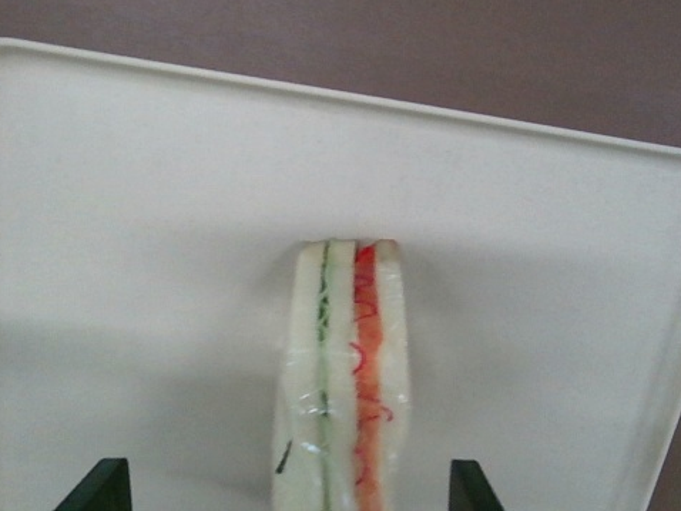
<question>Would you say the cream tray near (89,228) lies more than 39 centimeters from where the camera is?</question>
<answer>Nope</answer>
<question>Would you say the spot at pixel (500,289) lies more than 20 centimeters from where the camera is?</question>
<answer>Yep</answer>
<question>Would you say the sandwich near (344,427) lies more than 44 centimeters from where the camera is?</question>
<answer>Nope</answer>
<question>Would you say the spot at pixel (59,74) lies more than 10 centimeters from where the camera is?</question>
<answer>Yep</answer>
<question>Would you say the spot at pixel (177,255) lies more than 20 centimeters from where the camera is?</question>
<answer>Yep</answer>
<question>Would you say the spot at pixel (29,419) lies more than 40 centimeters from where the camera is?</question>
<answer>Nope</answer>
